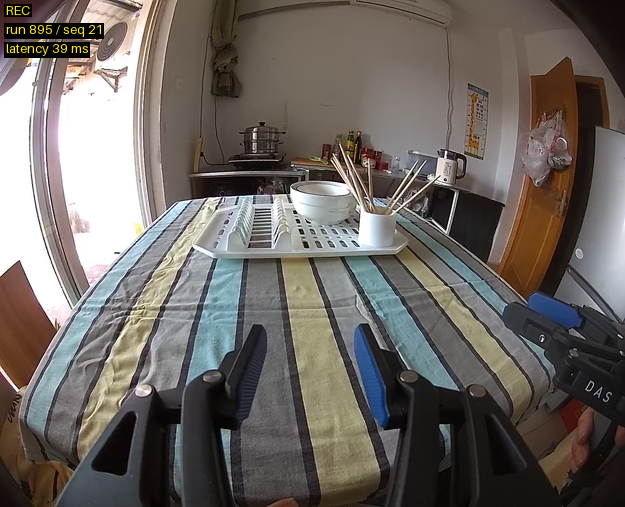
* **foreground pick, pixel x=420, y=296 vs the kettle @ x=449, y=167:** Pixel x=420, y=296.
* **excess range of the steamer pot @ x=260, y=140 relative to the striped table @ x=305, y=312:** 107.8 centimeters.
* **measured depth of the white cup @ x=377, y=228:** 39.9 centimeters.
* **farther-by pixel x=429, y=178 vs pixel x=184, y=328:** 116.5 centimeters.
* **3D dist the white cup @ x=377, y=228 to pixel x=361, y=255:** 5.5 centimeters.
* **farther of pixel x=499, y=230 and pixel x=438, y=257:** Pixel x=499, y=230.
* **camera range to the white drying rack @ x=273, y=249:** 38.3 centimeters.
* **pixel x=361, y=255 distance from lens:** 40.3 centimeters.
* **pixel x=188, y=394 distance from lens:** 6.3 centimeters.
